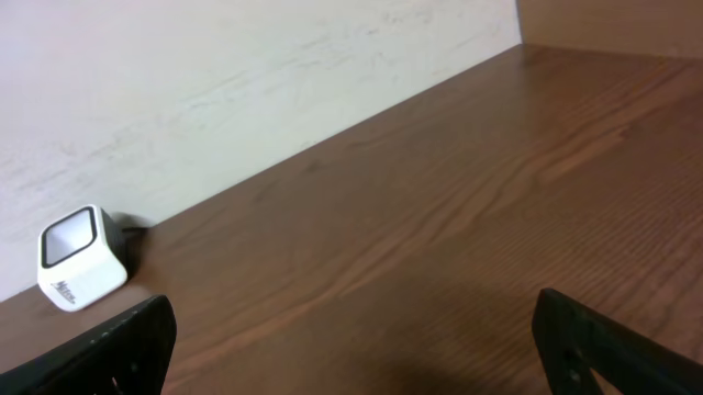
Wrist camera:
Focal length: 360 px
The distance between the lens and the spot at pixel (599, 153) is thirty-five centimetres.
The distance between the lens and the spot at pixel (315, 285) is thirty-four centimetres.
The distance between the lens and the spot at pixel (573, 337) is eight centimetres.
The distance between the lens and the spot at pixel (622, 165) is thirty-two centimetres.
The distance between the lens and the spot at pixel (287, 375) is twenty-seven centimetres.
The distance between the lens and the spot at pixel (22, 282) is fifty-six centimetres.
Taking depth into account, the spot at pixel (315, 285) and the spot at pixel (287, 375) are nine centimetres apart.
Relative to the camera, the spot at pixel (420, 222) sits at a depth of thirty-six centimetres.
